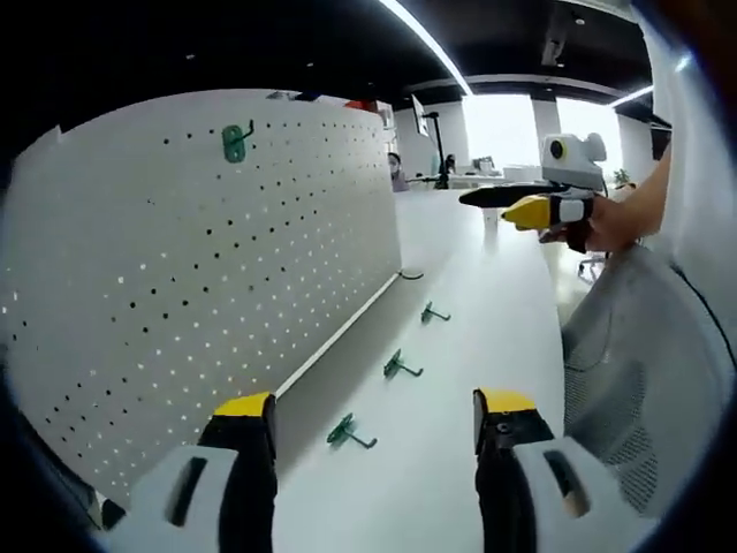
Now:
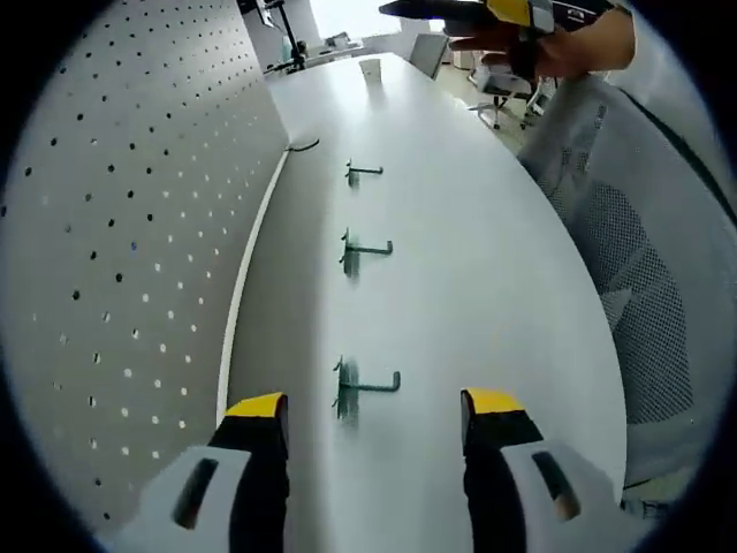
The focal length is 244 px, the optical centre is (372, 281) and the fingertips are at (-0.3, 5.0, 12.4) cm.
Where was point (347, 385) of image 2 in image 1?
[345, 431]
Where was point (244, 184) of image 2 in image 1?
[340, 284]
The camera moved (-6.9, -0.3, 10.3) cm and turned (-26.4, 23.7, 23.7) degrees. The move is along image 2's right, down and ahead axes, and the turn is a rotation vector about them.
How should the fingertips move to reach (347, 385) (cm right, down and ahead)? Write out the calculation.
Same point in image 1: (345, 431)
Lens distortion: too large to triangulate
Depth ≈ 16.4 cm
Right of the camera ≈ -1.8 cm
Down from the camera ≈ 7.5 cm
Offset = (right, down, depth) − fingertips = (-1.8, 7.5, 16.4) − (-0.3, 5.0, 12.4) = (-1.5, 2.5, 4.0) cm
If I closed now, would that point be between the fingertips? no
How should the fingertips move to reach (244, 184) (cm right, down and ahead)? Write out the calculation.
Same point in image 1: (340, 284)
Lens distortion: too large to triangulate
Depth ≈ 24.4 cm
Right of the camera ≈ -15.1 cm
Down from the camera ≈ -11.5 cm
Offset = (right, down, depth) − fingertips = (-15.1, -11.5, 24.4) − (-0.3, 5.0, 12.4) = (-14.8, -16.5, 12.0) cm
If I closed now, would that point be between the fingertips? no
